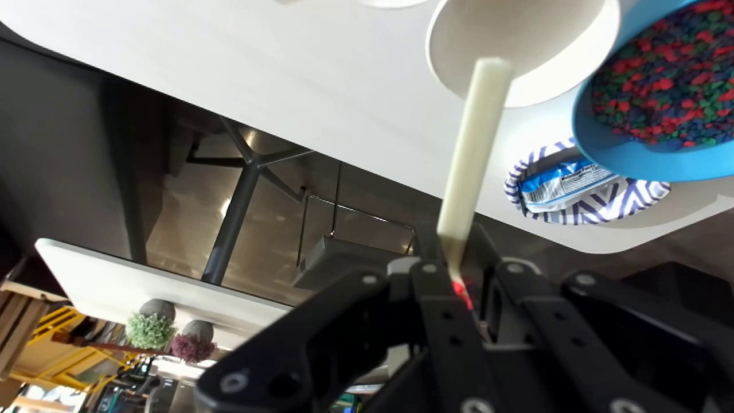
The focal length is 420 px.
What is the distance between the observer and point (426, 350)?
88 millimetres

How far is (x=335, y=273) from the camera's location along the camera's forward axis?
157.3 cm

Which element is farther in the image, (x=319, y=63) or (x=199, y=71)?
(x=199, y=71)

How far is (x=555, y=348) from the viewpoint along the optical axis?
8.7 centimetres

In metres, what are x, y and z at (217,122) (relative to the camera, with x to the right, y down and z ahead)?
(-0.595, -0.333, 1.635)

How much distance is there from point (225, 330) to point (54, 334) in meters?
2.082

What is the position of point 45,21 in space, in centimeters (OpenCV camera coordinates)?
(-29.7, -17.1, 38.6)

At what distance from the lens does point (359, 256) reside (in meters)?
1.415

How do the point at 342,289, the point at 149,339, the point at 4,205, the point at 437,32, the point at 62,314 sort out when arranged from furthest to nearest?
the point at 62,314 > the point at 4,205 > the point at 149,339 > the point at 437,32 > the point at 342,289

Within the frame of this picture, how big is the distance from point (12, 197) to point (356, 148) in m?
1.418

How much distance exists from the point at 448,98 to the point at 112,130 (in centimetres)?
93.8

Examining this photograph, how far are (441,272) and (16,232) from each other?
6.602 ft

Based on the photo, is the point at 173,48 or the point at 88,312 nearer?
the point at 173,48

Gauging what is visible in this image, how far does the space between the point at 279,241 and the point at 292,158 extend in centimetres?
82.9

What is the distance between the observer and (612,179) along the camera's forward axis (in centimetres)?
41.6

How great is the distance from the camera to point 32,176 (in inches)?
47.22

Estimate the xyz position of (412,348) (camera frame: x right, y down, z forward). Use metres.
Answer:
(0.012, 0.041, 0.122)

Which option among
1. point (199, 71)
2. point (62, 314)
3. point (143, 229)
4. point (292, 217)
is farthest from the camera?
point (62, 314)

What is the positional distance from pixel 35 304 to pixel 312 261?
66.72 inches

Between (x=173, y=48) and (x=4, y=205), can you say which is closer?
(x=173, y=48)

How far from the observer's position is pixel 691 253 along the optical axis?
6.222 feet

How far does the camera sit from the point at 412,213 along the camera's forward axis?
1931mm

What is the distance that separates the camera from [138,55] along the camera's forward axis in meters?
0.404
